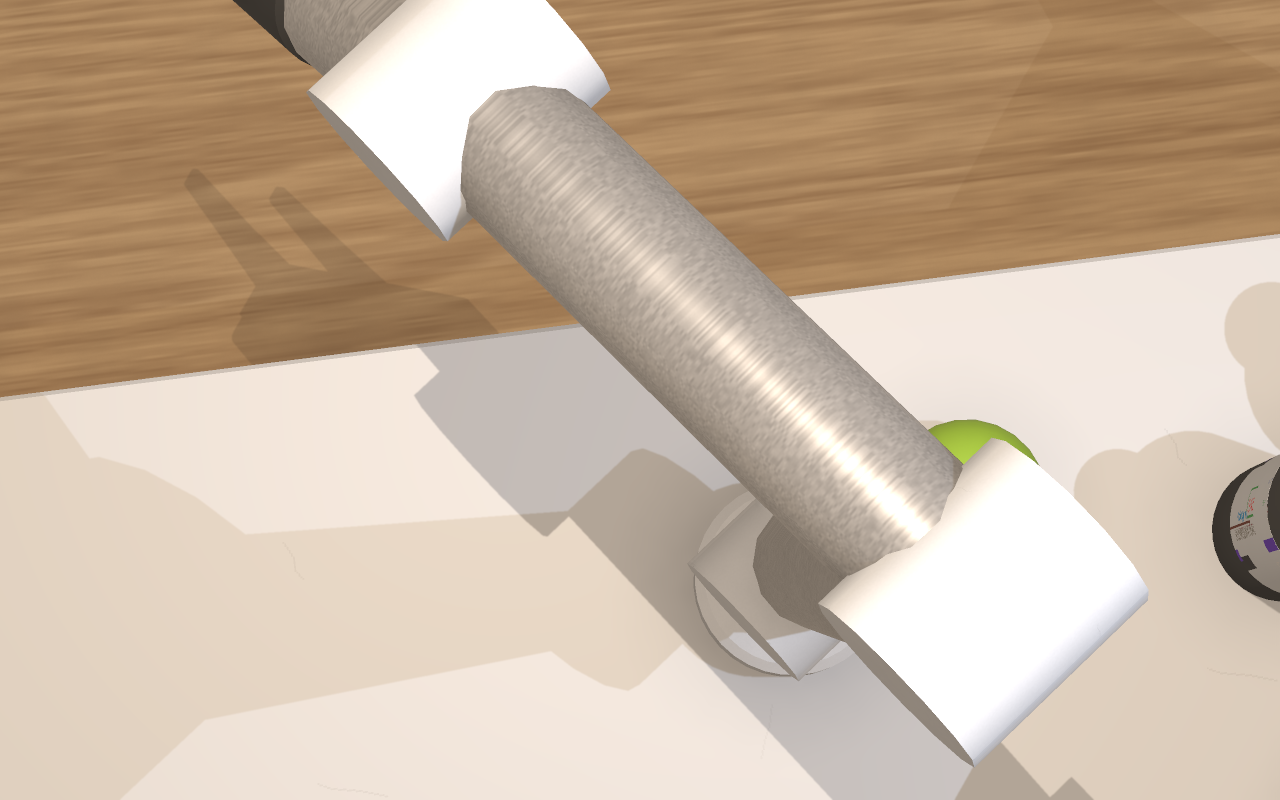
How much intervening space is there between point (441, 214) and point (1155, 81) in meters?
1.286

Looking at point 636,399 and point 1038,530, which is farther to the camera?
point 636,399

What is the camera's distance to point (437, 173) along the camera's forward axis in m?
0.896

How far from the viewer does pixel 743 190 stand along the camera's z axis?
6.896 ft

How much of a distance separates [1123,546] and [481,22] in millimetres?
522

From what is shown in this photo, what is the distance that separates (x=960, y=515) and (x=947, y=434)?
0.443m

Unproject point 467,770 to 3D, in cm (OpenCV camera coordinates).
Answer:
(-7.3, 15.7, 130.7)

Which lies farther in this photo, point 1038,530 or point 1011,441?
point 1011,441

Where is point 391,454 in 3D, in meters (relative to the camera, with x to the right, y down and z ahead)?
(-0.106, 0.023, 1.322)

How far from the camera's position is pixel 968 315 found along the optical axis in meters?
1.330

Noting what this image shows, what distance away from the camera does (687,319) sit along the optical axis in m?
0.865

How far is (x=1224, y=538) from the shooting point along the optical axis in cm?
129.4

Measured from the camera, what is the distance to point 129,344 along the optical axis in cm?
208.9

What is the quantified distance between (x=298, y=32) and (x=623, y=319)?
15.8cm

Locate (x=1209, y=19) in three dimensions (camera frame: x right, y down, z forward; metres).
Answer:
(0.390, -0.260, 2.117)

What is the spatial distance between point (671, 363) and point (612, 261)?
34 millimetres

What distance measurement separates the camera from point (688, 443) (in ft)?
4.342

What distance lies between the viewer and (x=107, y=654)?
131.2 centimetres

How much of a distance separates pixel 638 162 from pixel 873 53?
1.241m

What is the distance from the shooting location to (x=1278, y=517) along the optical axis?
3.892ft
